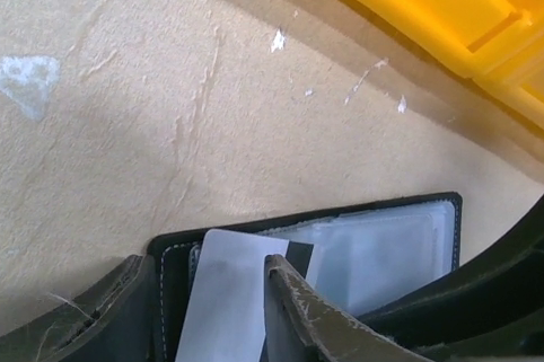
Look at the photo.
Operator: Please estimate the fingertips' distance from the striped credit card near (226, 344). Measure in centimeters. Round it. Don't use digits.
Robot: four centimetres
